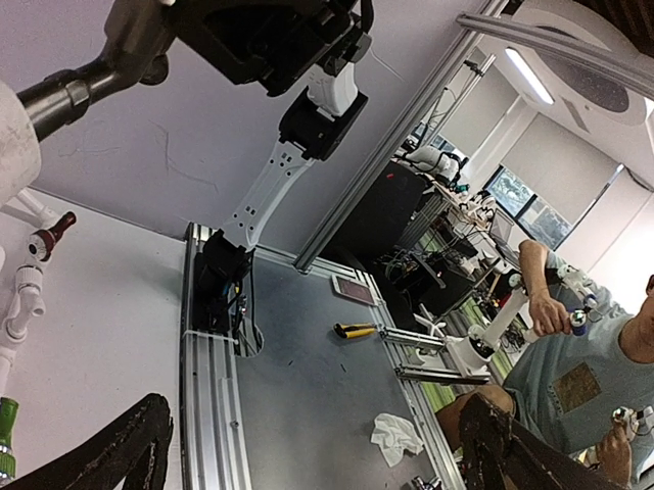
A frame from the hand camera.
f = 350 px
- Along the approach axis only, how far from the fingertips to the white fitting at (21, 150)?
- 1.1 centimeters
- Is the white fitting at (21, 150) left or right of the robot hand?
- left
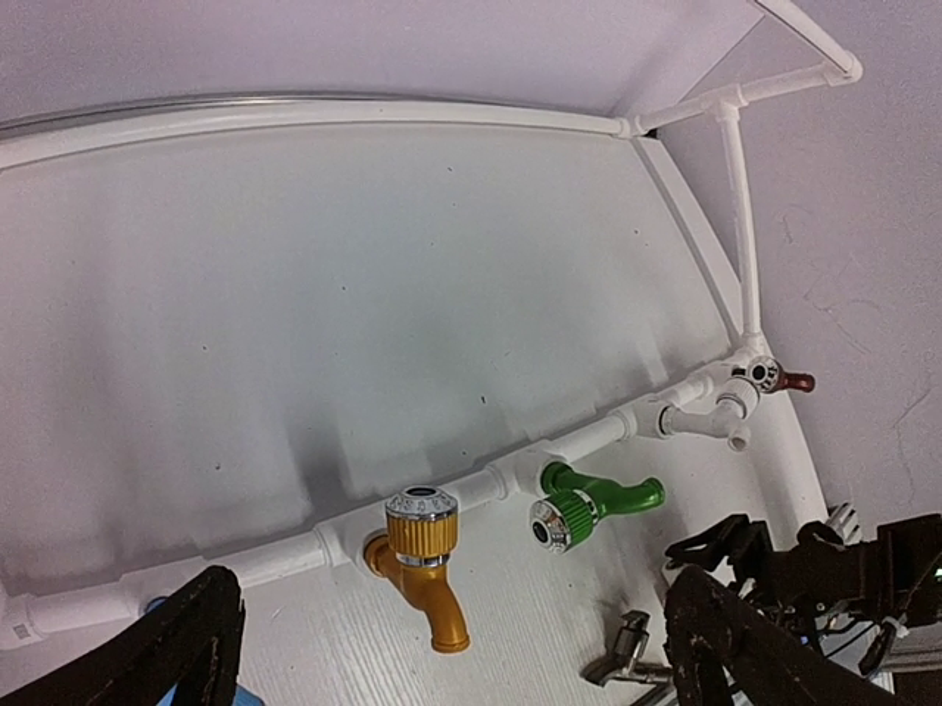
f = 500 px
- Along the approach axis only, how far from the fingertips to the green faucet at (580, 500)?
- 16.9 centimeters
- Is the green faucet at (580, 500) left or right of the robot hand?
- right
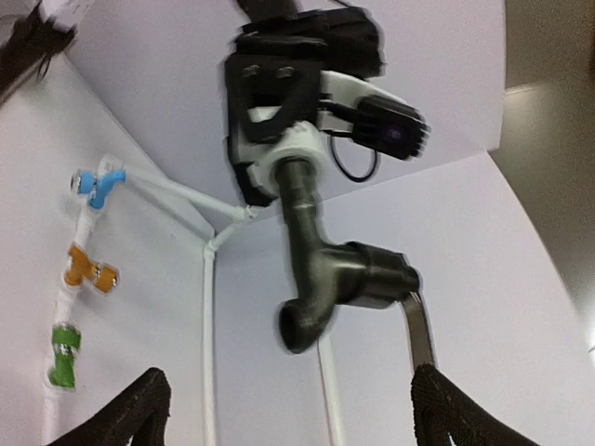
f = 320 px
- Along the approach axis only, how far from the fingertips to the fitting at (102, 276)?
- 23.9 centimeters
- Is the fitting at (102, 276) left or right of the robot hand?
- left
